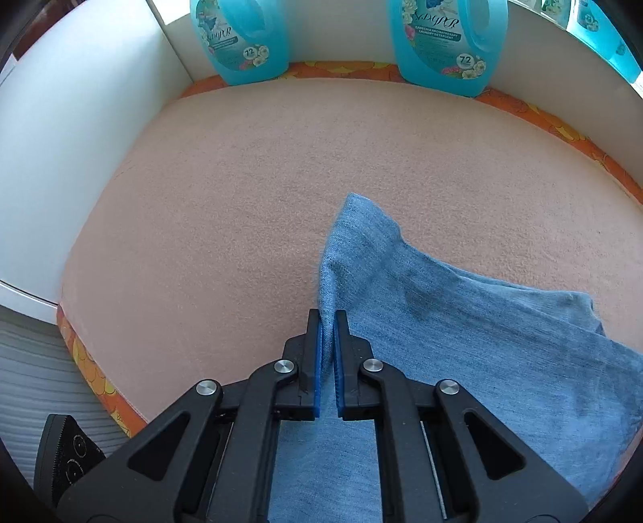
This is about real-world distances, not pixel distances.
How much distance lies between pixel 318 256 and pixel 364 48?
413 mm

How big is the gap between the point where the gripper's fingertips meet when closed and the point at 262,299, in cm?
10.6

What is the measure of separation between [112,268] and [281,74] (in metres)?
0.449

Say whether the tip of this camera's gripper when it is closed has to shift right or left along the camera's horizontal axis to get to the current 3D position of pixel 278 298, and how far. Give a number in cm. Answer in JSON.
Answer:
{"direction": "left", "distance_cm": 4.1}

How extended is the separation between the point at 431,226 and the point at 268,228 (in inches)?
6.32

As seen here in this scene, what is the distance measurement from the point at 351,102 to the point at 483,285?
11.62 inches

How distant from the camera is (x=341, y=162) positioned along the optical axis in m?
0.265

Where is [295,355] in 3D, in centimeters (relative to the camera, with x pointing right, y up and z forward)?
(-1.0, -3.7, 8.7)

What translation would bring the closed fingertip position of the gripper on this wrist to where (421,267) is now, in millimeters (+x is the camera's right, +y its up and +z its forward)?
(75, 28, 53)

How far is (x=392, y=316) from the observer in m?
0.178

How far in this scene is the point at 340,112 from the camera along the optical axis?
0.990 ft

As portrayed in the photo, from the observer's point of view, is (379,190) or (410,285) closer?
(410,285)

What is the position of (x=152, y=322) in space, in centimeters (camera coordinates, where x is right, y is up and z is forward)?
(-19.1, -7.5, 22.4)

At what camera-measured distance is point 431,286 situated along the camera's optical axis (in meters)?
0.177

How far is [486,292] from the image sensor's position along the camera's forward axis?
16.7 cm

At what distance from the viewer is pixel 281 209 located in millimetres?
252

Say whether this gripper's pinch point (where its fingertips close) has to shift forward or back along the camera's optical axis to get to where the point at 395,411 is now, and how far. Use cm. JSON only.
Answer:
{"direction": "back", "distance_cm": 7.3}

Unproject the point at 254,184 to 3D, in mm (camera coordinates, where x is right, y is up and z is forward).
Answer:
(-79, 83, 272)

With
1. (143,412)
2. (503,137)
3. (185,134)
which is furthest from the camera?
(185,134)

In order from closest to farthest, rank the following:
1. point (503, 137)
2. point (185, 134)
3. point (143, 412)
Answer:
point (143, 412) → point (503, 137) → point (185, 134)

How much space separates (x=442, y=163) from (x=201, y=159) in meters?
0.322

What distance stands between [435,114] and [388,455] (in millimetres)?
368

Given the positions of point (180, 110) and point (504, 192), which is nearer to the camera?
point (504, 192)

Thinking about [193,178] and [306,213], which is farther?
[193,178]

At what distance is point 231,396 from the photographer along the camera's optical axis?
6.6 cm

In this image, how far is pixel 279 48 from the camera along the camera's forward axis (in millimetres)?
334

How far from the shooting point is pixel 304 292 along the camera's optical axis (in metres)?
0.216
